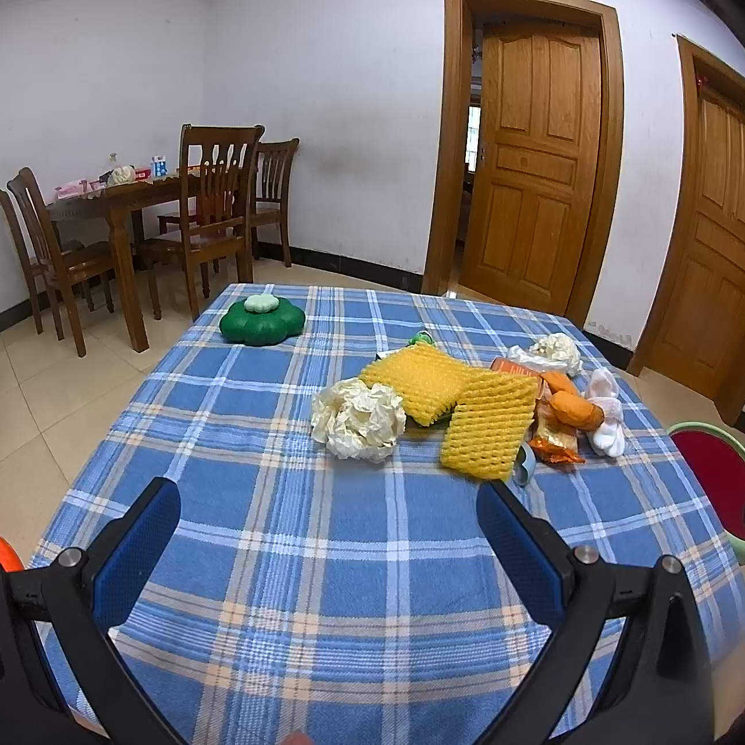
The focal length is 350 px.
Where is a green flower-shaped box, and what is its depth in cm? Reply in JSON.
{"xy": [260, 327], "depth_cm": 35.9}
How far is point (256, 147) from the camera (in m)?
1.264
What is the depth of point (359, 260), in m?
2.172
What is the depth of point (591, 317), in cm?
149.2
